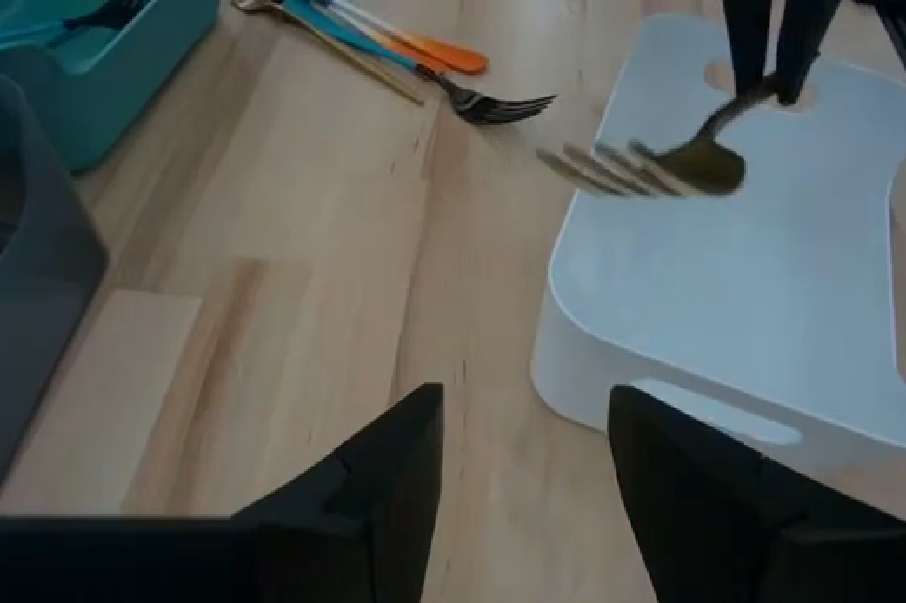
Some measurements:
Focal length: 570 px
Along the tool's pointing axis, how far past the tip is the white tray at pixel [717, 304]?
About 18.0 cm.
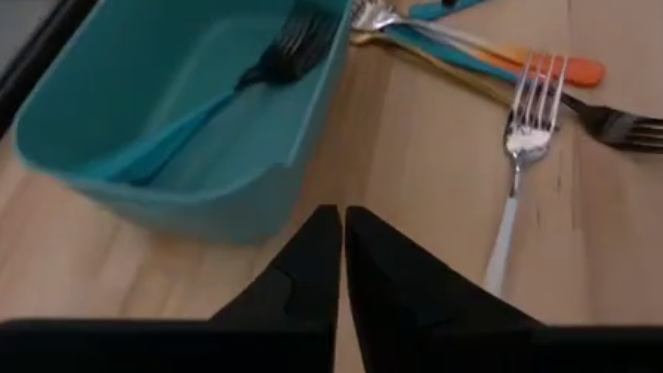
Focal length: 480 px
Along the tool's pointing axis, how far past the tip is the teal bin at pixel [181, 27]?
About 26.9 cm.
